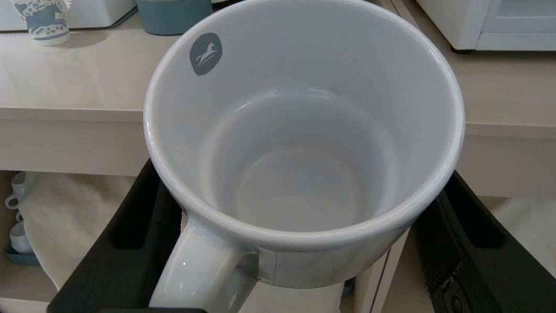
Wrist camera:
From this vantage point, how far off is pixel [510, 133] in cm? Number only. 33.0
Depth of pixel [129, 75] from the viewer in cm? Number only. 42.1
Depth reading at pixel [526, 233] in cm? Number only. 55.3
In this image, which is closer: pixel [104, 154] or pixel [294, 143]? pixel [294, 143]
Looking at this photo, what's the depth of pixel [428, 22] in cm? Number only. 51.0
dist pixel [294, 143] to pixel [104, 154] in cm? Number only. 34.0
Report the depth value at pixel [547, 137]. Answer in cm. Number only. 32.9
